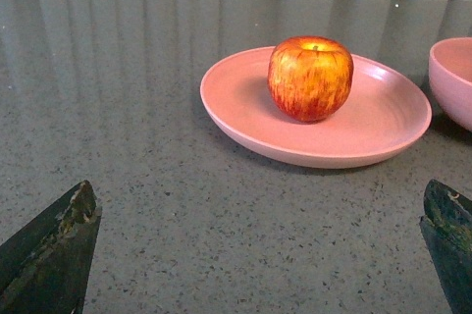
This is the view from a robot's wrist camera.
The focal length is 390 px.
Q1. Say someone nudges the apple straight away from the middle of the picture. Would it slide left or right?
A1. right

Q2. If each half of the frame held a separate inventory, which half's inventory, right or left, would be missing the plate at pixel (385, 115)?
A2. left

